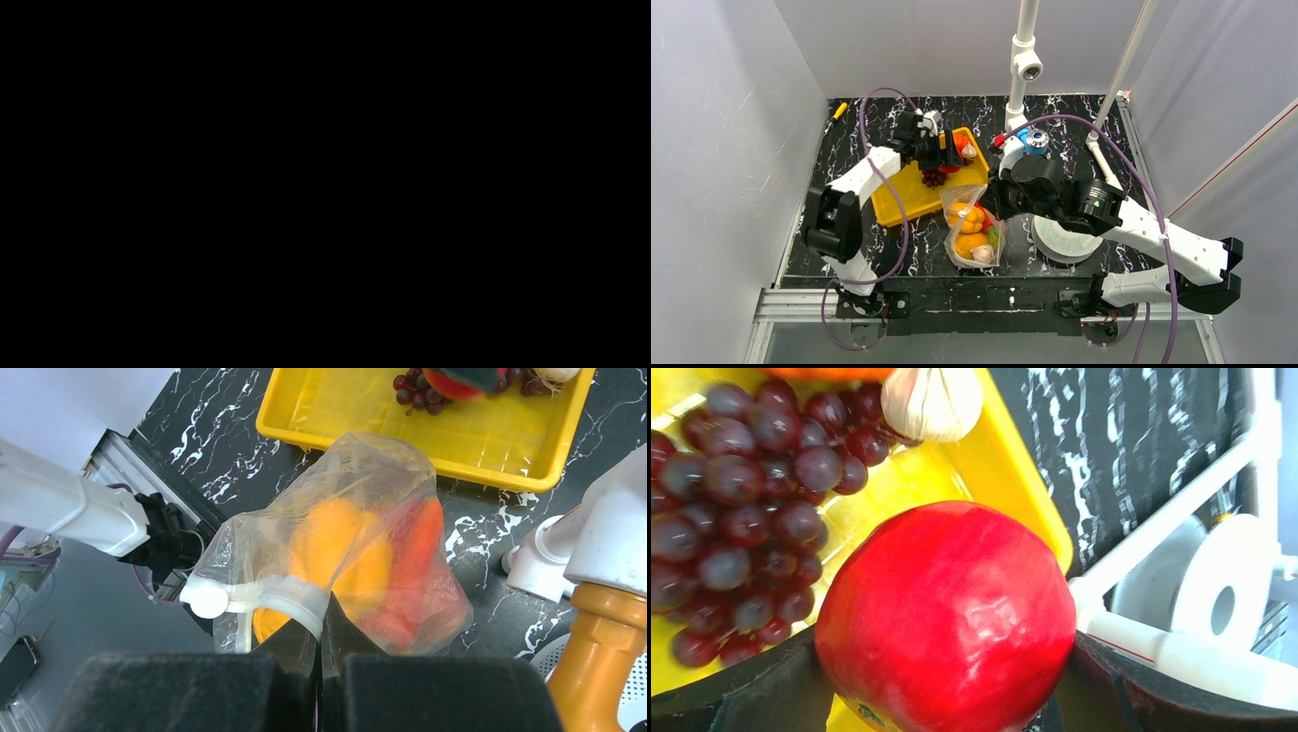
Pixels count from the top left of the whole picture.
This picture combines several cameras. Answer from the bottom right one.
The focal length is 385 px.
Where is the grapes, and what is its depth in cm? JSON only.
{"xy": [733, 498], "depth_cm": 15.5}
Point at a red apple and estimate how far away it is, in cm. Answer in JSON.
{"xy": [945, 626], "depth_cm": 9.1}
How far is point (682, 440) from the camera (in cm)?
17.7
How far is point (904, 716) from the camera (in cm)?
9.4
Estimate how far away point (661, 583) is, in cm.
15.2
